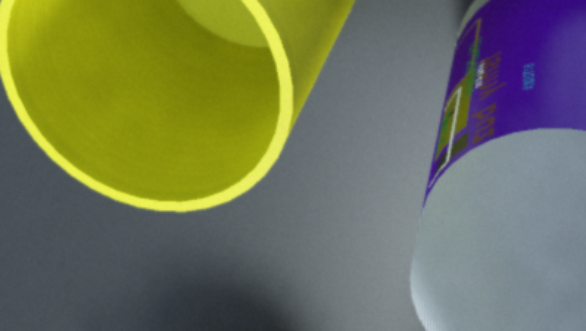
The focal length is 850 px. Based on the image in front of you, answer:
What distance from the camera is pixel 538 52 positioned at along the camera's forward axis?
9.01 inches

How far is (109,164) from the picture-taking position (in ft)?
0.814

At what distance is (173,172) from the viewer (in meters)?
0.251

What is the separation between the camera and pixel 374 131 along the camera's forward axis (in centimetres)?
33.7

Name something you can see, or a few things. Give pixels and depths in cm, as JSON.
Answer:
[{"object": "mug", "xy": [159, 25], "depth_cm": 30.6}, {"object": "bottle", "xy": [560, 233], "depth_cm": 17.1}]

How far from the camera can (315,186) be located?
0.358m

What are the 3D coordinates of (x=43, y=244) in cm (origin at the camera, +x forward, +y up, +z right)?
(41.6, -3.9, -12.2)

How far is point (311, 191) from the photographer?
0.360m

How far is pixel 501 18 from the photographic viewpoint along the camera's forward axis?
260 mm

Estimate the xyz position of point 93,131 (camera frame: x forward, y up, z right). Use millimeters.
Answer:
(253, 10, -60)

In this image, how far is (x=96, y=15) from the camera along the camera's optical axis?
0.272 metres
